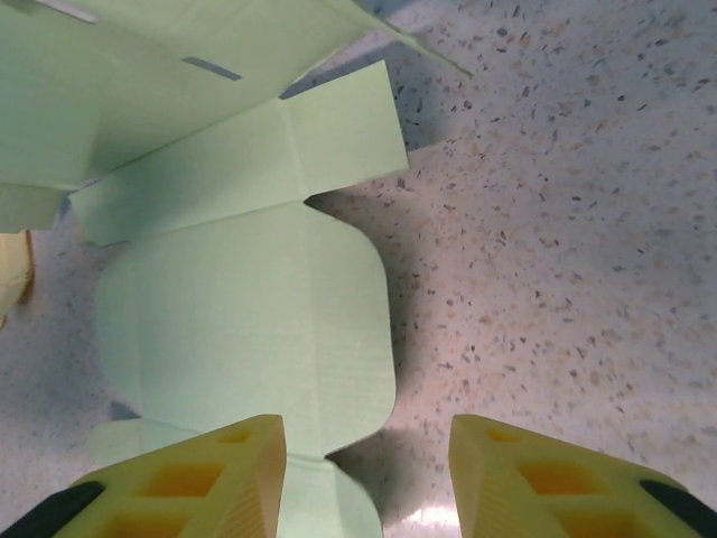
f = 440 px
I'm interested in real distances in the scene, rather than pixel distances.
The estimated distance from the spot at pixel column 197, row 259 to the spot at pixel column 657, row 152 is 20 cm.
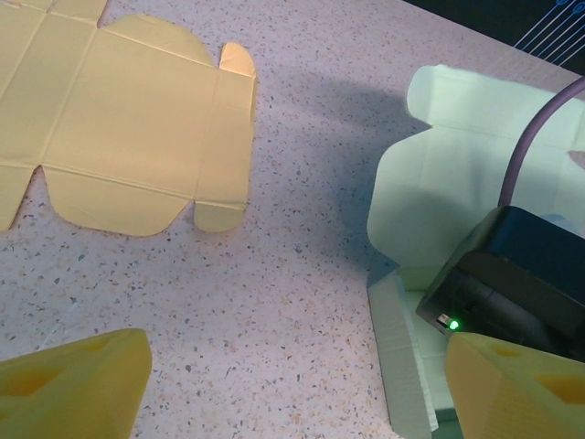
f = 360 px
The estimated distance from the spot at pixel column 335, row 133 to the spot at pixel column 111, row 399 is 31 cm.
